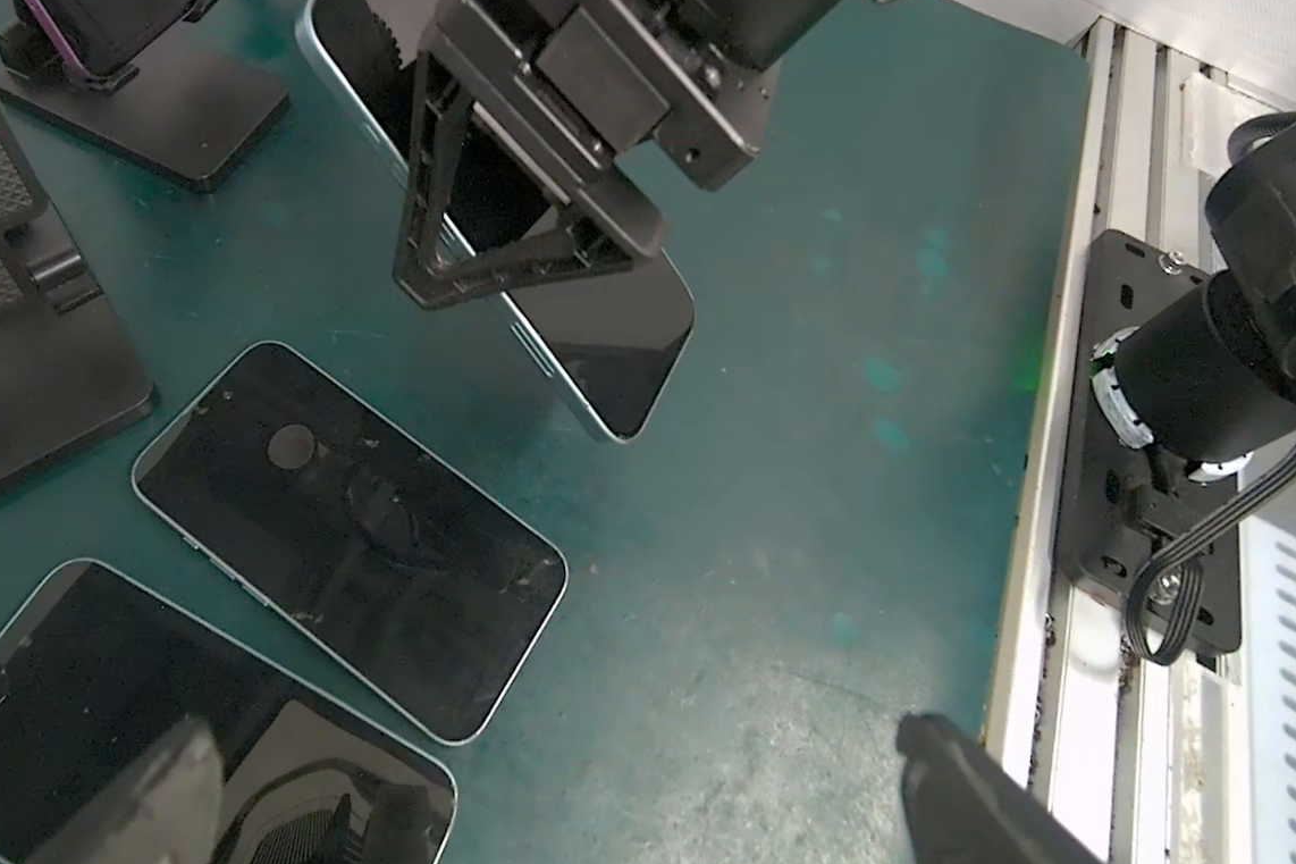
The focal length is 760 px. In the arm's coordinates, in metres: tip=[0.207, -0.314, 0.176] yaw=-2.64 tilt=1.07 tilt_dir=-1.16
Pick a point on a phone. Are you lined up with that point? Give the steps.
Phone: pixel (355, 535)
Going straight down, the gripper lands at: (466, 837)
Offset right in the image ≈ -0.044 m
Offset up in the image ≈ 0.084 m
Image right, in the arm's axes = (cos(yaw), sin(yaw)) = (cos(-2.64), sin(-2.64)) = (-0.877, -0.481)
Image up, in the arm's axes = (-sin(yaw), cos(yaw)) = (0.481, -0.877)
Move = offset right × image right + offset up × image up = -0.044 × (-0.877, -0.481) + 0.084 × (0.481, -0.877) = (0.079, -0.053) m
Target = tip + move = (0.207, -0.314) + (0.079, -0.053) = (0.286, -0.367) m
Length of the move = √(0.079² + (-0.053)²) = 0.095 m
Lined up (within 0.02 m)? 0.095 ≥ 0.02, so no
